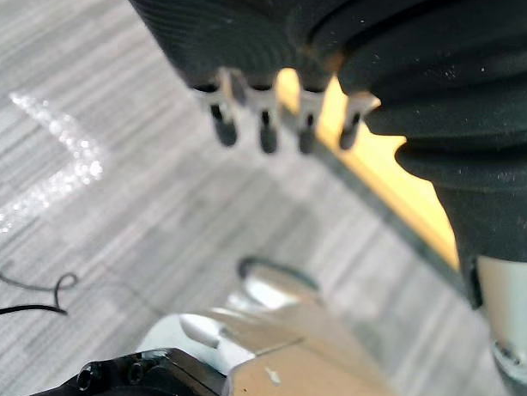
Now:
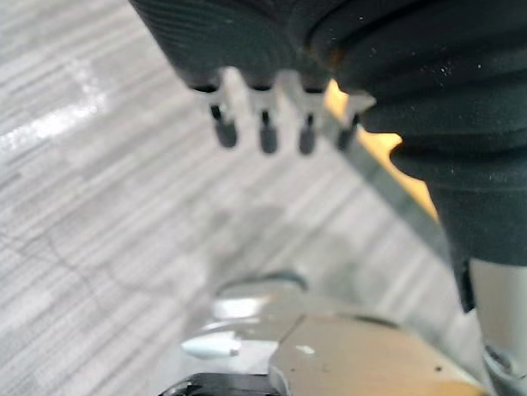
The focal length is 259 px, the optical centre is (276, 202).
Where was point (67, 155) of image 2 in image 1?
[60, 232]
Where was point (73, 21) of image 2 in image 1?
[43, 65]
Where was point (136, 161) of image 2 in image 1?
[138, 230]
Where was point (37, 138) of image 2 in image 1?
[23, 215]
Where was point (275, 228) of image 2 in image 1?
[295, 287]
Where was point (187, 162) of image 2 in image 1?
[194, 224]
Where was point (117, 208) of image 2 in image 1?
[124, 287]
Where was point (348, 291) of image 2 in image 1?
[375, 347]
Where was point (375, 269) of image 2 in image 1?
[401, 319]
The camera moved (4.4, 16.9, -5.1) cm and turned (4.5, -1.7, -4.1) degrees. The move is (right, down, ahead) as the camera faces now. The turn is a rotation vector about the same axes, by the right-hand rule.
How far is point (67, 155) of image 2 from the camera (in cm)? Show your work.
In image 1: (60, 232)
Lens distortion: small
Corrected for the turn = (60, 232) rotated by (-4.5, 1.7, 4.1) degrees = (68, 237)
Disparity in y = 237 − 155 = 82 px
Pixels from centre = 237 − 202 = 35 px
Depth = (focal length × move down − pixels from centre × move ahead) / disparity = (259 × 16.9 − 35 × (-5.1)) / 82 = (4377.1 − (-178.5)) / 82 = 4555.6 / 82 = 55.6 cm
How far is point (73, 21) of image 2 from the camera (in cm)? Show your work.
In image 1: (43, 65)
Lens distortion: small
Corrected for the turn = (43, 65) rotated by (-4.5, 1.7, 4.1) degrees = (74, 78)
Disparity in y = 78 − 21 = 57 px
Pixels from centre = 78 − 202 = -124 px
Depth = (focal length × move down − pixels from centre × move ahead) / disparity = (259 × 16.9 − (-124) × (-5.1)) / 57 = (4377.1 − 632.4) / 57 = 3744.7 / 57 = 65.7 cm
